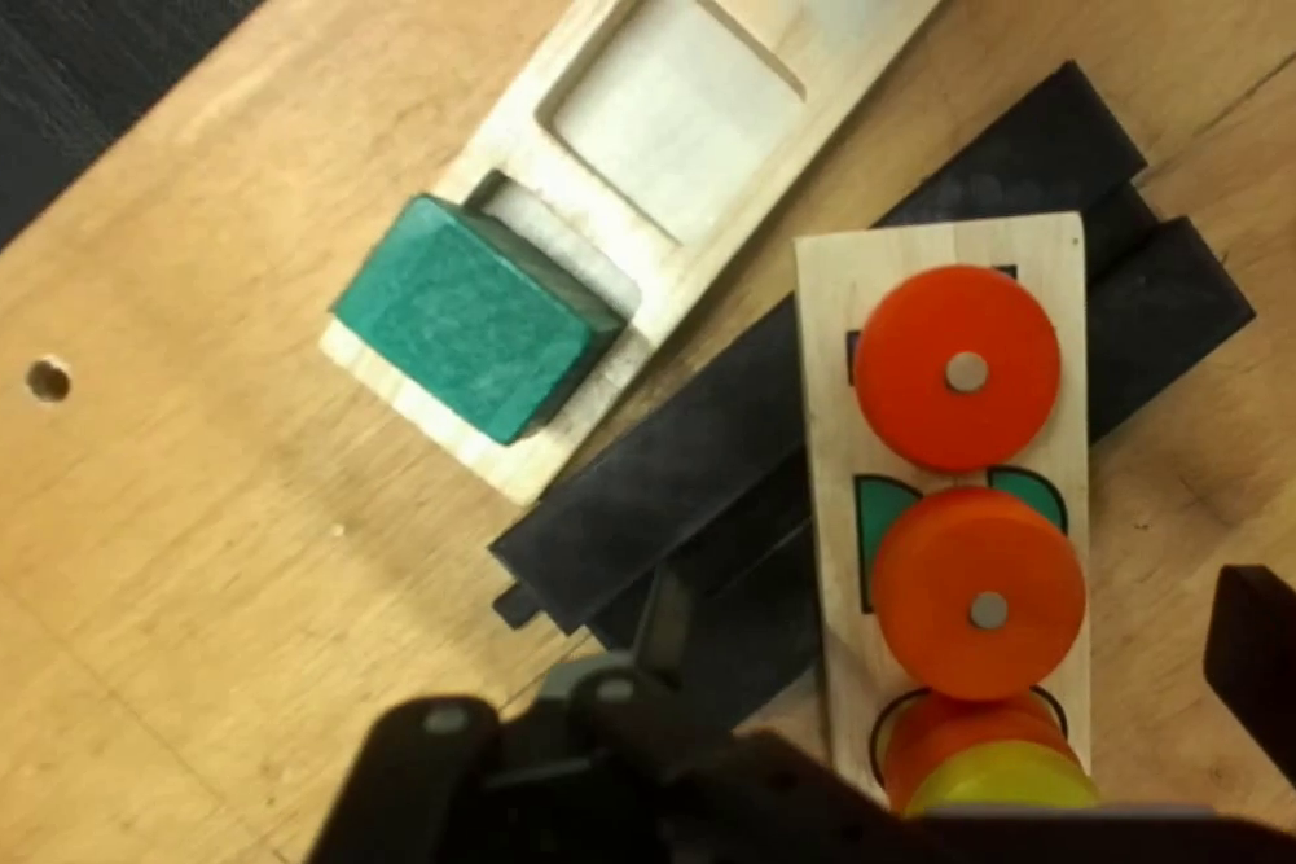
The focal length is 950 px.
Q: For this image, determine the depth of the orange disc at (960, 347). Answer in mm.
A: Approx. 167 millimeters.
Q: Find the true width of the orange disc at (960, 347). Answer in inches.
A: Approx. 1.4 inches.
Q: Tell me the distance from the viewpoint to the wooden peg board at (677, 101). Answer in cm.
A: Approx. 19.7 centimeters.
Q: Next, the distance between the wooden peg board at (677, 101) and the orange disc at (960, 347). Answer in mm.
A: Approx. 82 millimeters.
